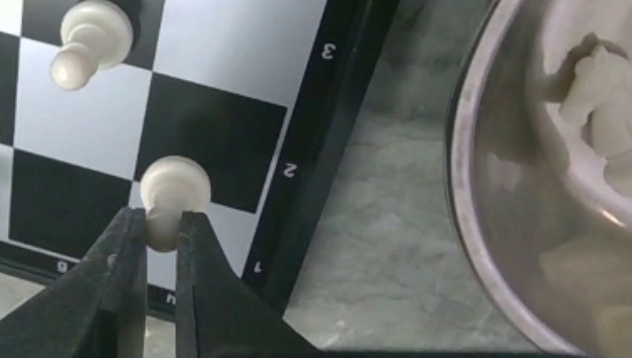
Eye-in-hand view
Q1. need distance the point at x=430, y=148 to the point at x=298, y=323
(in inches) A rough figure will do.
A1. ~3 inches.

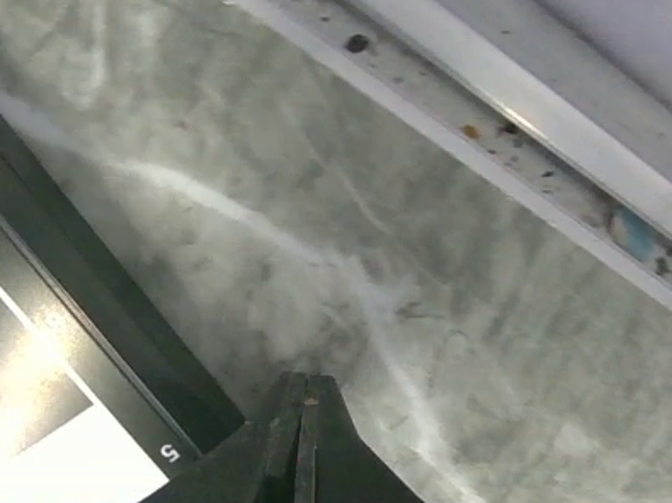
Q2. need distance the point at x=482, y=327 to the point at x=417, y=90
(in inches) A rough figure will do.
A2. ~2 inches.

